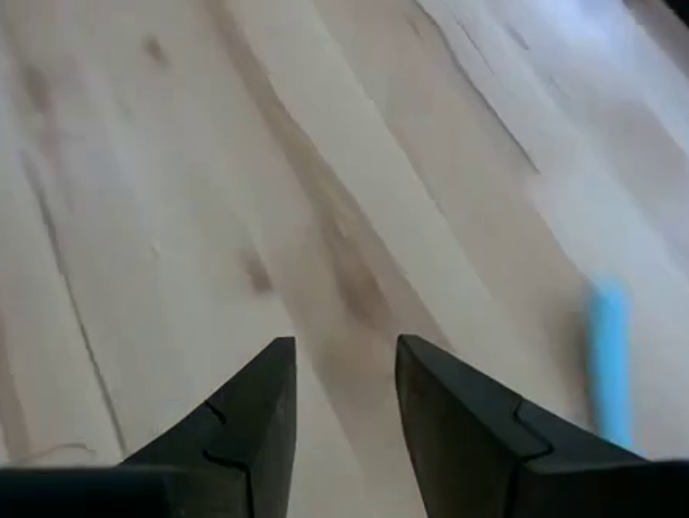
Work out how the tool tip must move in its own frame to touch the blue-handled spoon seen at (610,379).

right by 12.6 centimeters, then down by 6.6 centimeters, then forward by 10.2 centimeters

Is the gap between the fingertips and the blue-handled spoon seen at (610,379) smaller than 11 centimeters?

nope

